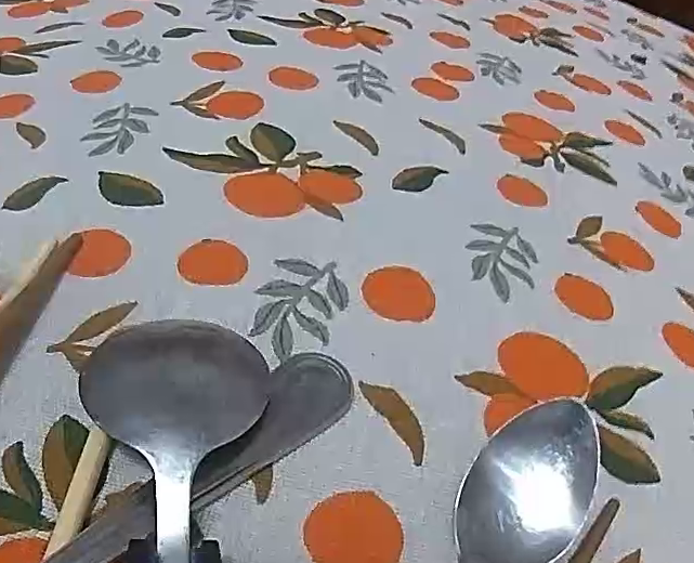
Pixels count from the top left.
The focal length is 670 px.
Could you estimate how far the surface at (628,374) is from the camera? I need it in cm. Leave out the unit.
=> 18.2
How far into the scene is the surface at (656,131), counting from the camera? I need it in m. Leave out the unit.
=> 0.310
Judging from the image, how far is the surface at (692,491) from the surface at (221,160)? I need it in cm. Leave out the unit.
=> 17.8
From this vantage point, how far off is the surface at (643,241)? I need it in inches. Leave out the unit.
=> 9.2
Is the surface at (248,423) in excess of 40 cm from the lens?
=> no
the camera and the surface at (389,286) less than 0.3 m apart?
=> yes
